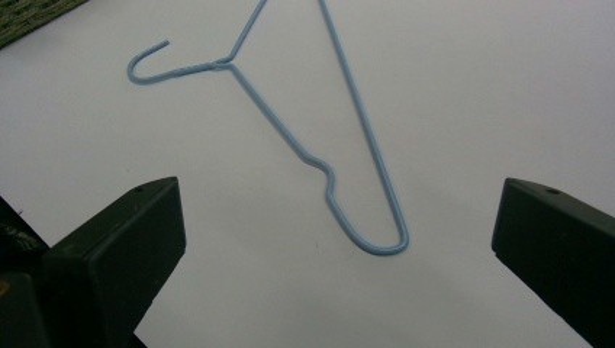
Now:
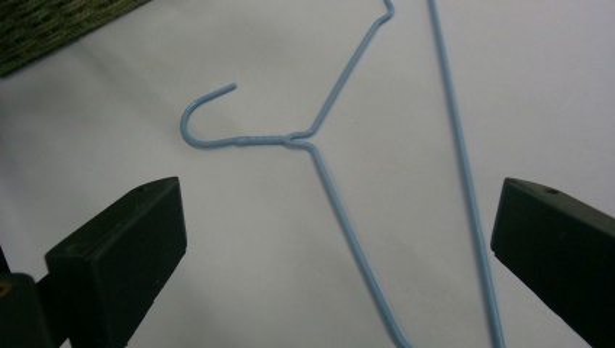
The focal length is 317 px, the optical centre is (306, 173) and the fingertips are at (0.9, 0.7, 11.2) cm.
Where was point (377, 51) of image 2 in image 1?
[275, 2]
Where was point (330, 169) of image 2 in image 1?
[249, 78]
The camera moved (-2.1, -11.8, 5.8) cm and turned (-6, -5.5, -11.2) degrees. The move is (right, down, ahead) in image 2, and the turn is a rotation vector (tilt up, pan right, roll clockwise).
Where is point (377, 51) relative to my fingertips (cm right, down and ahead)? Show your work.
Same point in image 1: (275, 2)
Lens distortion: small
Corrected for the turn = (275, 2) rotated by (6, 5.5, 11.2) degrees = (344, -43)
Shift in y = -43 - 51 = -94 px
Pixels from centre = -43 - 173 = -216 px
Depth = (focal length × move down - pixels from centre × move ahead) / shift = (317 × (-11.8) - (-216) × 5.8) / (-94) = (-3740.6 - (-1252.8)) / (-94) = -2487.8 / (-94) = 26.5 cm
Right of the camera = (x - centre x) × depth / focal length = (377 - 306) × 26.5 / 317 = 5.9 cm
Down from the camera = (y - centre y) × depth / focal length = (51 - 173) × 26.5 / 317 = -10.2 cm
Offset = (right, down, depth) - fingertips = (5.9, -10.2, 26.5) - (0.9, 0.7, 11.2) = (5.0, -10.9, 15.3) cm
Between the fingers? no
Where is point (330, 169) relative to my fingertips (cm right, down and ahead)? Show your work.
Same point in image 1: (249, 78)
Lens distortion: small
Corrected for the turn = (249, 78) rotated by (6, 5.5, 11.2) degrees = (301, 35)
Shift in y = 35 - 169 = -134 px
Pixels from centre = 35 - 173 = -138 px
Depth = (focal length × move down - pixels from centre × move ahead) / shift = (317 × (-11.8) - (-138) × 5.8) / (-134) = (-3740.6 - (-800.4)) / (-134) = -2940.2 / (-134) = 21.9 cm
Right of the camera = (x - centre x) × depth / focal length = (330 - 306) × 21.9 / 317 = 1.7 cm
Down from the camera = (y - centre y) × depth / focal length = (169 - 173) × 21.9 / 317 = -0.3 cm
Offset = (right, down, depth) - fingertips = (1.7, -0.3, 21.9) - (0.9, 0.7, 11.2) = (0.8, -1.0, 10.7) cm
Between the fingers? no
